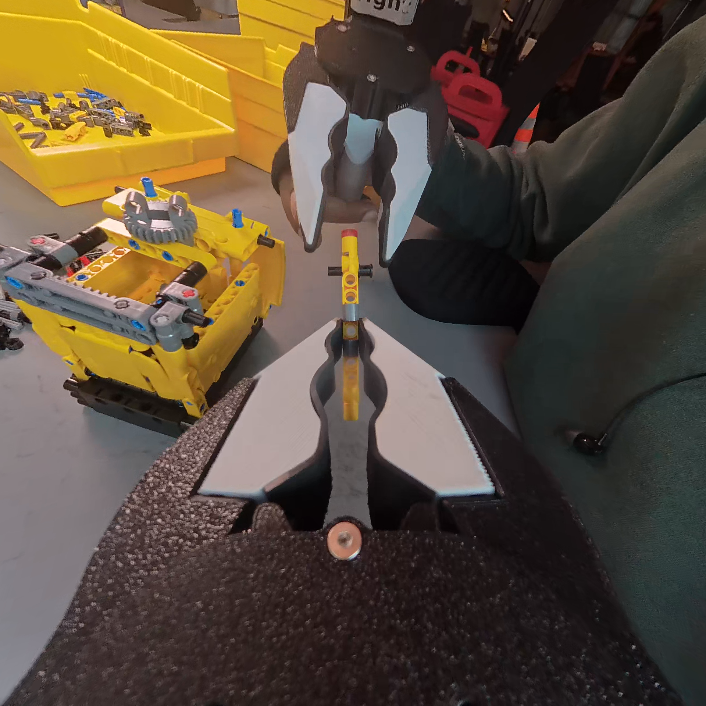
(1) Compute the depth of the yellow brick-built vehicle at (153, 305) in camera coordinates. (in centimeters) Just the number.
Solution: 11.5
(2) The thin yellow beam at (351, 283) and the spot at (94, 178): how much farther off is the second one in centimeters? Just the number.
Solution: 13.2
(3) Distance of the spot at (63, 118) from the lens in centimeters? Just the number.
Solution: 36.2
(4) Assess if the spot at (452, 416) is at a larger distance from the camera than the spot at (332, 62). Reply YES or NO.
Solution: NO
